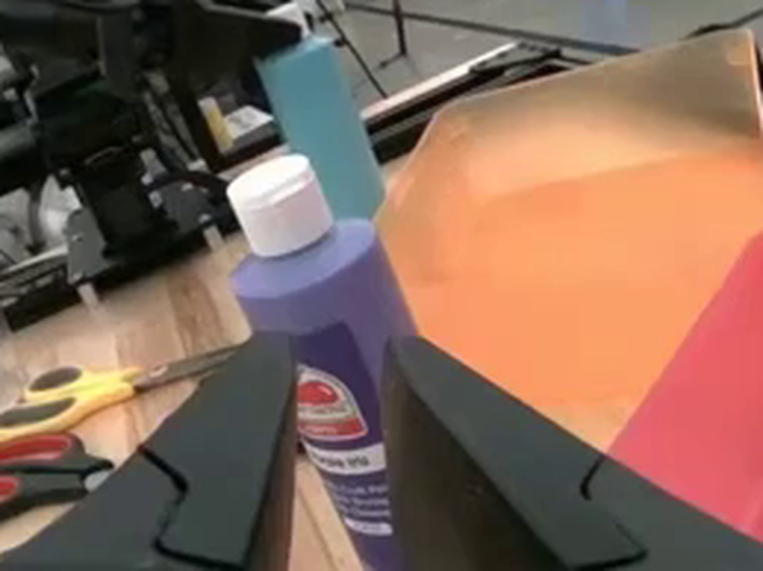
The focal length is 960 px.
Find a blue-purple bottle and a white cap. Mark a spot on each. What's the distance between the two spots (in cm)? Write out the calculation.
Blue-purple bottle: pixel (313, 281), depth ~ 28.0 cm
White cap: pixel (281, 204), depth ~ 28.6 cm
Gap in the image plane ~ 2.4 cm
Depth gap = 28.6 - 28.0 = 0.6 cm
Total distance = sqrt(gap in the image plane**2 + depth gap**2) = sqrt(2.4**2 + 0.6**2) = 2.5 cm
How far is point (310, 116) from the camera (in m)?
0.59
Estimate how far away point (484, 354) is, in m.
0.47
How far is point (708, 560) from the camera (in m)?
0.06
